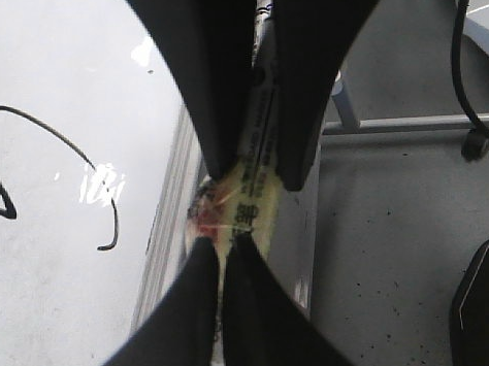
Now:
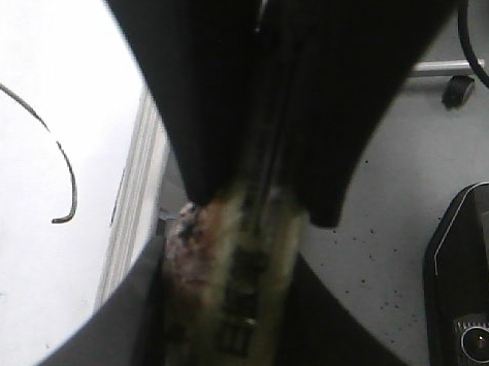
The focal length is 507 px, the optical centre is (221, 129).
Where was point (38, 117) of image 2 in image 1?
[88, 160]
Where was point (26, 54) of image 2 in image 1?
[79, 109]
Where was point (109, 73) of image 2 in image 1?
[146, 125]
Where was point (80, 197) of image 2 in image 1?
[121, 228]
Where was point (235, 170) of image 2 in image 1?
moved
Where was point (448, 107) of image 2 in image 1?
[467, 159]
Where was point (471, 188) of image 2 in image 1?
out of view
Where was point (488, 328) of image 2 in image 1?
out of view
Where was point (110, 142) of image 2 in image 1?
[147, 183]
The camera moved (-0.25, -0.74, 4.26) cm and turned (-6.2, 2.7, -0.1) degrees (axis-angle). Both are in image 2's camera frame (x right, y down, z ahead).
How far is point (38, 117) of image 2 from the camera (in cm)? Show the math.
Match in image 1: (88, 160)
Lens distortion: small
Corrected for the turn = (88, 160) rotated by (6.2, -2.7, 0.1) degrees = (62, 105)
Parallax in x = 62 - 38 = 24 px
Pixels from centre = 62 - 221 = -159 px
Depth = (focal length × move right - pixels from centre × move ahead) / parallax = (507 × (-0.25) - (-159) × 4.26) / 24 = (-126.75 - (-677.34)) / 24 = 550.59 / 24 = 22.9 cm
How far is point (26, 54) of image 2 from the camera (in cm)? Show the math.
Match in image 1: (79, 109)
Lens distortion: small
Corrected for the turn = (79, 109) rotated by (6.2, -2.7, 0.1) degrees = (51, 53)
Parallax in x = 51 - 26 = 25 px
Pixels from centre = 51 - 221 = -170 px
Depth = (focal length × move right - pixels from centre × move ahead) / parallax = (507 × (-0.25) - (-170) × 4.26) / 25 = (-126.75 - (-724.2)) / 25 = 597.45 / 25 = 23.9 cm
